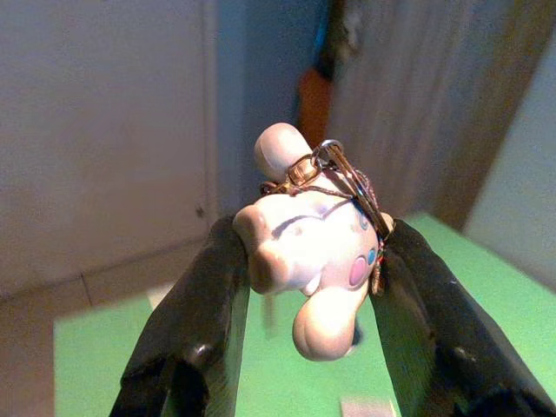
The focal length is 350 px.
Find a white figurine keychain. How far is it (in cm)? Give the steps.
Position in the image: (315, 230)
Edges: (234, 223), (379, 264)
Span in the image = √((379 - 234)² + (264 - 223)²) = 151 px
Physical span ≈ 3.6 cm
Depth = focal length × physical span / span in the image = 350 × 3.6 / 151 = 8.3 cm
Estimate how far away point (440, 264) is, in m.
0.076
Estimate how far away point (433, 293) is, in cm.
6.7
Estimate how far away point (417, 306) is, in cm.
6.7
